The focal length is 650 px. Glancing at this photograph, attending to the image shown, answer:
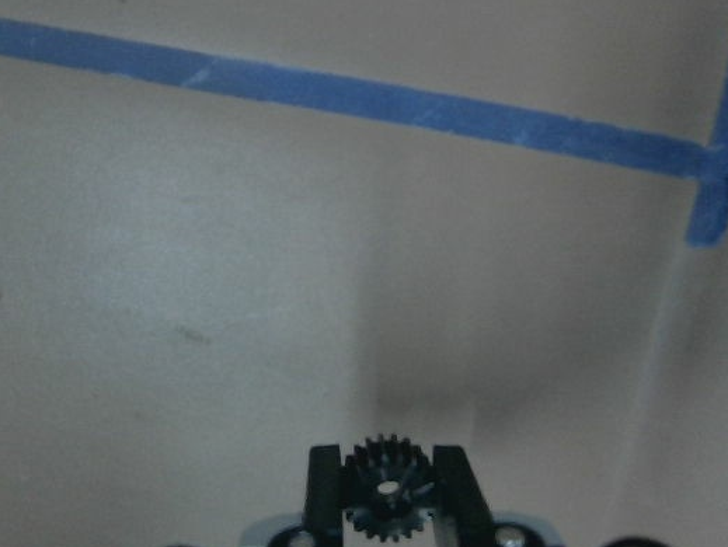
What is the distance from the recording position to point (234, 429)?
0.617 ft

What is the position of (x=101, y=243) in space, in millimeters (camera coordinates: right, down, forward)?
(-74, -8, 181)

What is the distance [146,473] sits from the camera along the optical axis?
0.191 metres

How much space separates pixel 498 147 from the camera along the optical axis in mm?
173

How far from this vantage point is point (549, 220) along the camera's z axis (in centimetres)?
17.6

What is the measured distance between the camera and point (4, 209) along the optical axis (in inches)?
7.11

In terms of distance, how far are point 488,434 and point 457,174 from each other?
7.3 centimetres

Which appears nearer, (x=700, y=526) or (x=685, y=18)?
(x=685, y=18)

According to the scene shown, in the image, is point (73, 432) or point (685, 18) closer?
point (685, 18)

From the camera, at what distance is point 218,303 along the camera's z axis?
18.3cm

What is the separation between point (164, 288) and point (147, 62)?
62mm

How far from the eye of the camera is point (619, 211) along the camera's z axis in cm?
17.5

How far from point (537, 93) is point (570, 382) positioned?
0.079 m

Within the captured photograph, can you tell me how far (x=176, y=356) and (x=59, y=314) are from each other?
0.036 meters

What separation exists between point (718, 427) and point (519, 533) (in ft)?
0.318

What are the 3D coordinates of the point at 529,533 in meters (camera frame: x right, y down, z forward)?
(0.029, 0.046, 0.118)

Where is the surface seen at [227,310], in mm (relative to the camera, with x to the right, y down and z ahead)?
(-38, 10, 183)

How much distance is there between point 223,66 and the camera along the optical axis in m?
0.173

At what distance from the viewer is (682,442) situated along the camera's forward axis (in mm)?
184

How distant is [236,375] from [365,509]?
5.7cm
